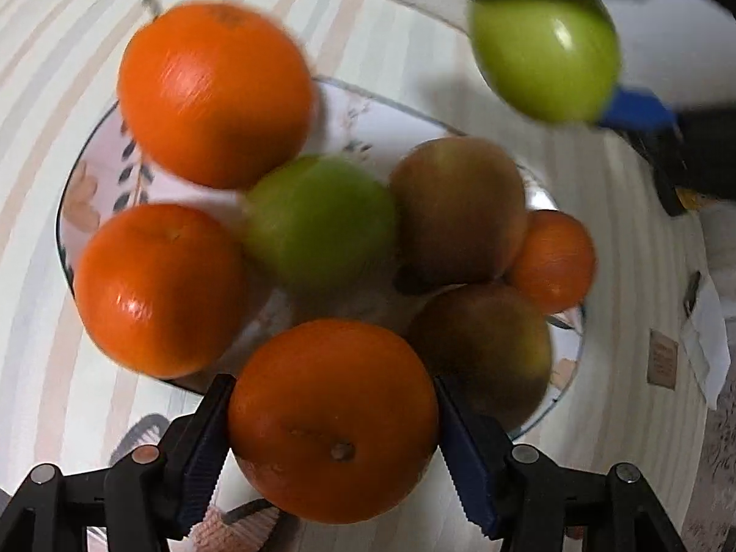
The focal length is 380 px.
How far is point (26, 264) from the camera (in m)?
0.145
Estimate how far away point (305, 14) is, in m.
0.217
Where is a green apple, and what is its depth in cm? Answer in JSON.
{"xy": [321, 223], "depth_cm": 12.5}
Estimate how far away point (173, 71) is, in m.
0.102
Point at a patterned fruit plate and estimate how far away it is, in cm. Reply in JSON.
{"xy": [358, 126], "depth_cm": 18.6}
